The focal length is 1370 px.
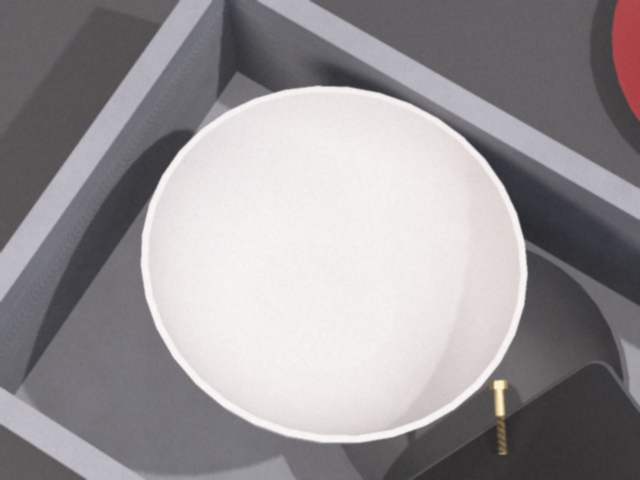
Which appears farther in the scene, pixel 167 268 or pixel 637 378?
pixel 637 378

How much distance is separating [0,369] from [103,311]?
0.264ft

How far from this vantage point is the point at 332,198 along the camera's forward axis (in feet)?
2.41

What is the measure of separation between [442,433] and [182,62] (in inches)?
9.69

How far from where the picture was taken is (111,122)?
68.0cm

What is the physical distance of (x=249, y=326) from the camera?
707mm

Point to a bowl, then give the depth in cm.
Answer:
(333, 265), 72.7 cm

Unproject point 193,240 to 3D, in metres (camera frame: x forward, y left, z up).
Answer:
(0.699, 0.065, 0.000)

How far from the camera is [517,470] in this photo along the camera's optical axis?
26.58 inches

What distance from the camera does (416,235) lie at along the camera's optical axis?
2.384 ft

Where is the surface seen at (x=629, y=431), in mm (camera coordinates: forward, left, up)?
(665, -151, -93)

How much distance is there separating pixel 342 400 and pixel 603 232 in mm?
162

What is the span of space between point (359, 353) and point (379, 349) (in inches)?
0.42

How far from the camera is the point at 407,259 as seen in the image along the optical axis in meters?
0.73

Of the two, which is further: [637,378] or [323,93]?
[637,378]

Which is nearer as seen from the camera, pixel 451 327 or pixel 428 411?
pixel 428 411

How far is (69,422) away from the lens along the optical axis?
2.480ft

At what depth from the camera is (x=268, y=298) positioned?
71.6cm
